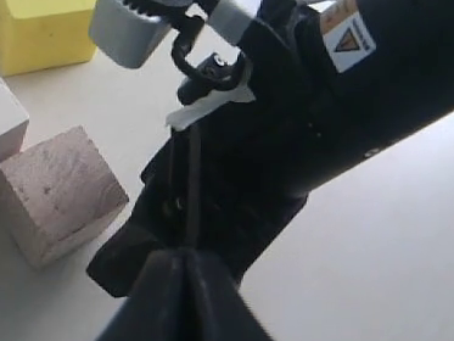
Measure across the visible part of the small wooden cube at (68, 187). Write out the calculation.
Actual span ≈ 6.2 cm
Edges: (7, 225), (106, 164)
Span in the image = √((106 - 7)² + (225 - 164)²) = 116 px
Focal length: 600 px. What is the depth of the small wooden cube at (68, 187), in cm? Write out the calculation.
Distance from the camera = focal length · actual span / span in the image = 600 · 6.2 / 116 = 32.1 cm
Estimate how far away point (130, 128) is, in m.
0.387
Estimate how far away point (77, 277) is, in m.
0.333
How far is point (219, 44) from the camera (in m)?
0.445
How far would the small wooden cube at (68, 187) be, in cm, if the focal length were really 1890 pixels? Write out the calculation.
Distance from the camera = focal length · actual span / span in the image = 1890 · 6.2 / 116 = 101.0 cm
